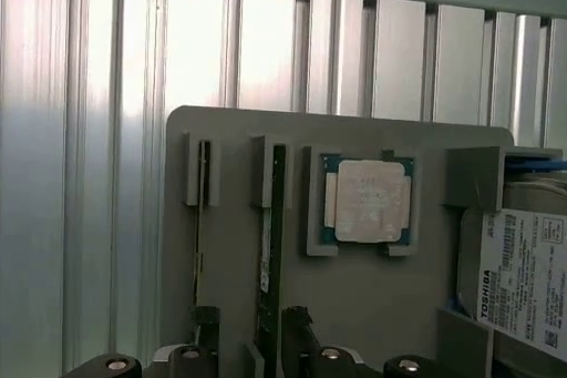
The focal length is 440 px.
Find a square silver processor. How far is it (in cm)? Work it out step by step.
Position in the image: (372, 187)
Endpoints: (370, 241), (374, 160)
Span in pixels = sqrt((374 - 370)^2 + (241 - 160)^2) = 81 px
Real span: about 4.3 cm
Depth = focal length * real span / span in pixels = 440 * 4.3 / 81 = 23.4 cm
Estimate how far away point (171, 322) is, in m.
0.227
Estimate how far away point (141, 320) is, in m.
0.232
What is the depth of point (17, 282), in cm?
22.0
